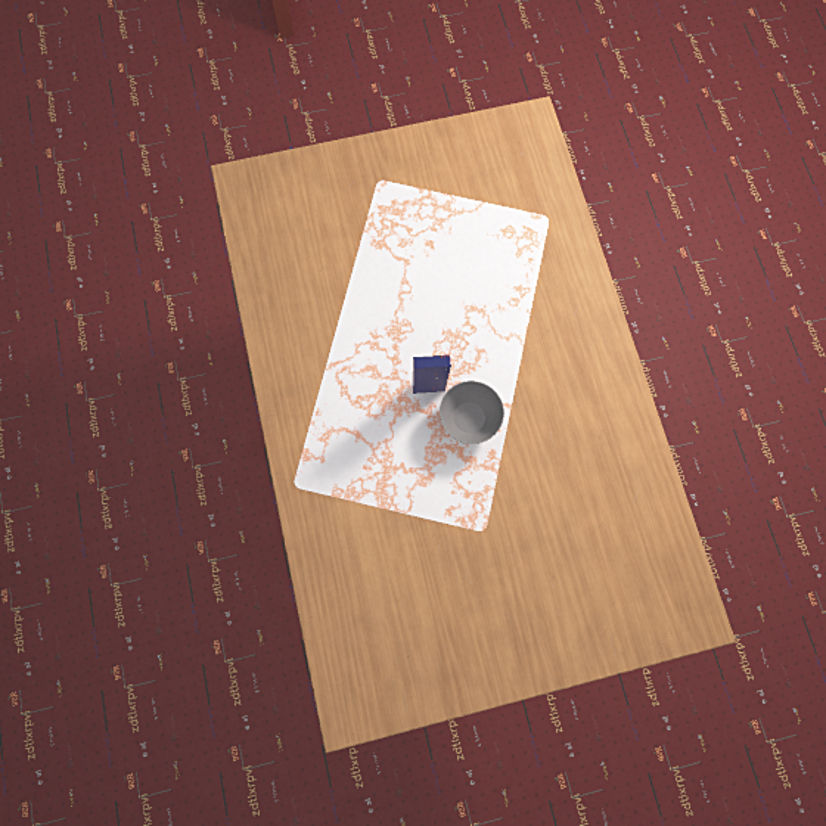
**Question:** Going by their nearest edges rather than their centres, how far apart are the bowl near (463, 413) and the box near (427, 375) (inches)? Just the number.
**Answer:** 0.4

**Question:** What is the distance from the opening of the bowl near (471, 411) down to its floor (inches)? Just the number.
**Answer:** 1.6

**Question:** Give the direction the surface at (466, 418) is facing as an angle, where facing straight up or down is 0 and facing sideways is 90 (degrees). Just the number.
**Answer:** 0

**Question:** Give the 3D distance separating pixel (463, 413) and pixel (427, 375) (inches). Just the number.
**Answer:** 4.9

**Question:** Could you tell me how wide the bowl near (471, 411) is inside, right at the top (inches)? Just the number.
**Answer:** 4.0

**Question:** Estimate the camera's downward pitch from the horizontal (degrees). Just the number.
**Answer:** 77

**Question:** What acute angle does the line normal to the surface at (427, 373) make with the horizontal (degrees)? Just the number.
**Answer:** 1

